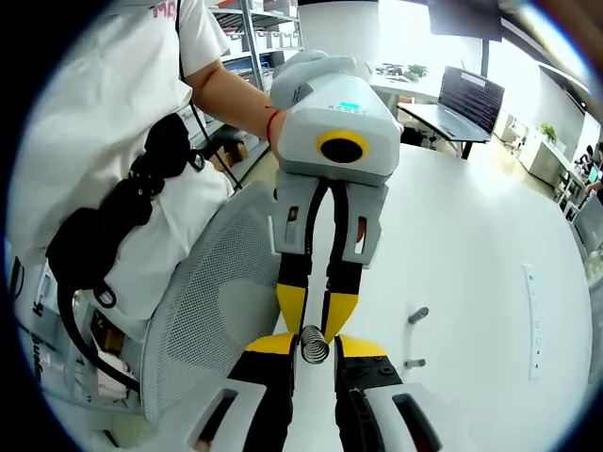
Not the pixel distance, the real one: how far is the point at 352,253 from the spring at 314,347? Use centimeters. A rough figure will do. 7 centimeters
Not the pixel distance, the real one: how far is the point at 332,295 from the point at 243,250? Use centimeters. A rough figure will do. 23 centimeters
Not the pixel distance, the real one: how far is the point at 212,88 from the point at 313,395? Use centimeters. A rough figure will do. 48 centimeters
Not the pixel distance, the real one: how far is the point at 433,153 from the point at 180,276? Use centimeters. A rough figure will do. 79 centimeters
